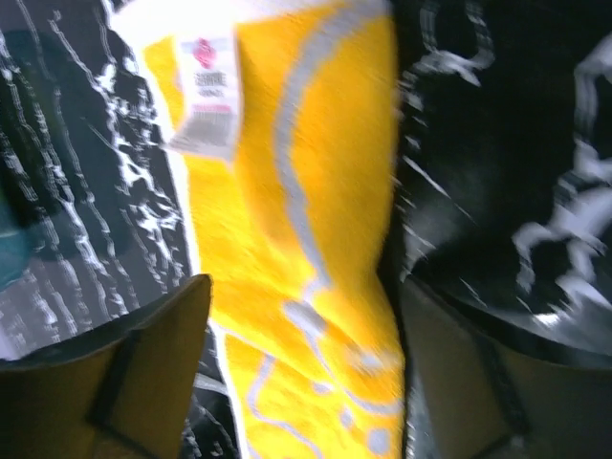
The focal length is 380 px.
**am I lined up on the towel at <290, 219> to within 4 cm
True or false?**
True.

